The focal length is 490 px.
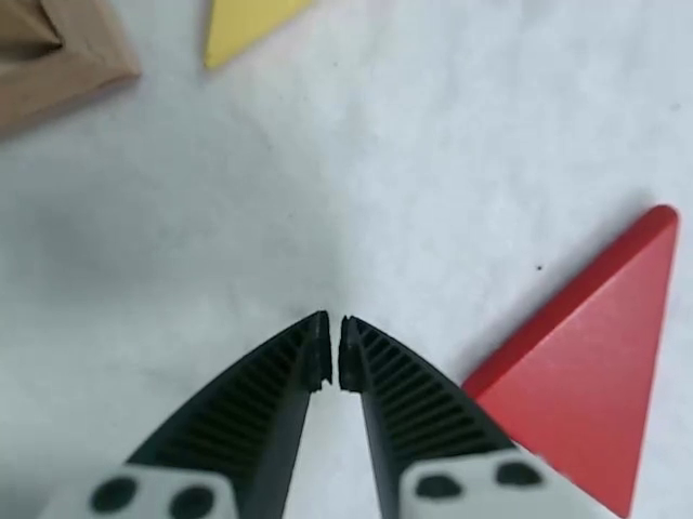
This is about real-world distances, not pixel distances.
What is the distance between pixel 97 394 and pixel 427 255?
10.2cm

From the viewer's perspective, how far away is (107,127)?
11.5 cm

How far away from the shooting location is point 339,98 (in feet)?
0.367

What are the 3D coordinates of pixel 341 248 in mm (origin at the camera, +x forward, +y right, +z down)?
(124, -4, -3)

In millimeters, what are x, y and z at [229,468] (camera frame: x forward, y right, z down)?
(80, -21, 34)

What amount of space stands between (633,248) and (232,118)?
0.328 feet

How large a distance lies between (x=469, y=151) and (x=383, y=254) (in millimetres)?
33

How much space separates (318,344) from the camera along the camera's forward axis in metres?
0.117

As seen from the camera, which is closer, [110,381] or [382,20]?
[382,20]

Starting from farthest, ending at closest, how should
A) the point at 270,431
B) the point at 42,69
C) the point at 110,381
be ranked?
the point at 110,381, the point at 42,69, the point at 270,431

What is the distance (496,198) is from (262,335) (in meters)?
0.071

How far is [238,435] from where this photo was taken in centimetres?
8.7

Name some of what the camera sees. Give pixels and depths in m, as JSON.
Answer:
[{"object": "red triangle", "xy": [590, 358], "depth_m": 0.127}]

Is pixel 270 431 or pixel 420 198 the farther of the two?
pixel 420 198

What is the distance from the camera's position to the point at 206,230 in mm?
123

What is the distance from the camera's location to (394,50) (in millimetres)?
108

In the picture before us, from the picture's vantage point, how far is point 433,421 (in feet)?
0.291

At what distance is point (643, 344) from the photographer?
0.125 m
